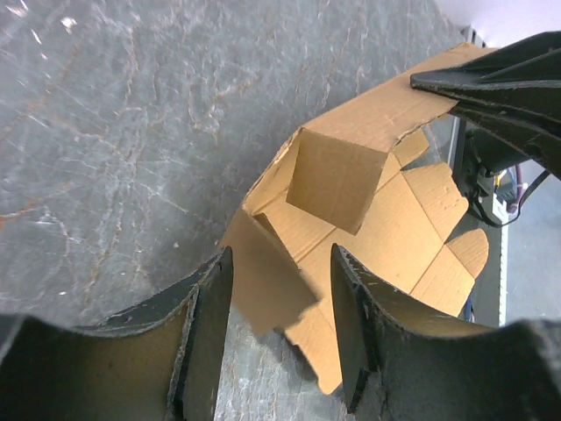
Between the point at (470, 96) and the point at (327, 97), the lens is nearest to the point at (470, 96).
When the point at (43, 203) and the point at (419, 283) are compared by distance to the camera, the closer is the point at (43, 203).
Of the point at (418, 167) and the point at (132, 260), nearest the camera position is the point at (132, 260).
